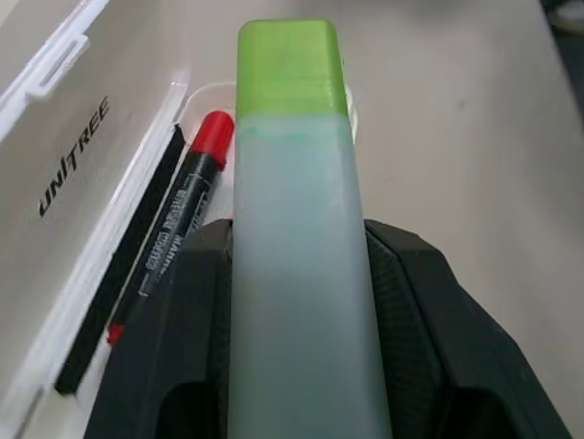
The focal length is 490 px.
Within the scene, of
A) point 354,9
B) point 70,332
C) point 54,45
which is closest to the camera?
point 54,45

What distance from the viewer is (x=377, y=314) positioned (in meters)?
0.085

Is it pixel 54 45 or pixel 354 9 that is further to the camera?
pixel 354 9

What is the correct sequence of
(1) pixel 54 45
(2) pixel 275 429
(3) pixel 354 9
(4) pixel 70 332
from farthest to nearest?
(3) pixel 354 9 → (4) pixel 70 332 → (1) pixel 54 45 → (2) pixel 275 429

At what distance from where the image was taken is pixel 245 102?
4.47 inches

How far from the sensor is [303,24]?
125mm

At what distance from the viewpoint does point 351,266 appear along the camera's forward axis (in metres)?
0.088

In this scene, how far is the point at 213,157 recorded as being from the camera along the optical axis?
0.715 ft

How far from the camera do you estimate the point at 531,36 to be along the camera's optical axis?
251 millimetres

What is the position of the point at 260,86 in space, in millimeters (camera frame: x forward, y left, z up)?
(115, 8, 31)

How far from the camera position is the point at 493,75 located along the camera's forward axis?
239 millimetres

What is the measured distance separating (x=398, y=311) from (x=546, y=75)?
0.204 m

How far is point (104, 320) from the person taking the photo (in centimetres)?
18.1

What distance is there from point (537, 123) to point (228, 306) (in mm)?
186

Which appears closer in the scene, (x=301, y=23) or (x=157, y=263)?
(x=301, y=23)

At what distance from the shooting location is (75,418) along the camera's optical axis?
0.543 ft

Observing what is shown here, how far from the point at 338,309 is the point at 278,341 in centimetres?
1.1

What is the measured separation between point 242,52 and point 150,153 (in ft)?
0.333

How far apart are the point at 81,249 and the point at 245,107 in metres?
0.093

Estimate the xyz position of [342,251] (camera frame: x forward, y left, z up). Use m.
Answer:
(0.090, -0.009, -0.006)

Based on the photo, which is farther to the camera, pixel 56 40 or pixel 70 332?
pixel 70 332

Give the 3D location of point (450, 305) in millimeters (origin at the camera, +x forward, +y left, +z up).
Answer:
(71, -22, -12)

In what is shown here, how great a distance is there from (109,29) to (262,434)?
0.133 m
